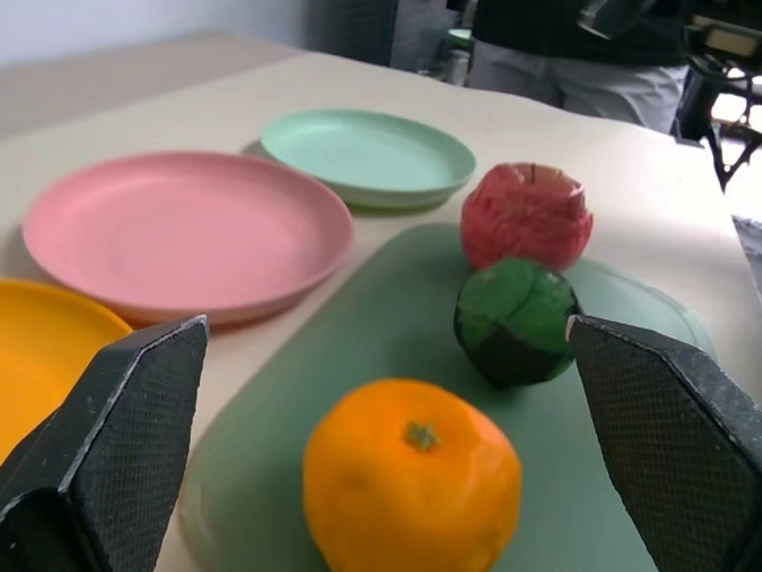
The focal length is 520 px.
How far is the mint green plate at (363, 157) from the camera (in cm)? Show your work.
True size ≈ 18.0 cm
Endpoints: (261, 142), (471, 174)
Apparent size = sqrt((471 - 261)^2 + (174 - 142)^2) = 212 px
Distance = focal length * true size / apparent size = 520 * 18.0 / 212 = 44.2 cm
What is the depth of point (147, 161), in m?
0.371
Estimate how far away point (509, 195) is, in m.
0.294
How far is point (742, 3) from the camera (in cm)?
22.3
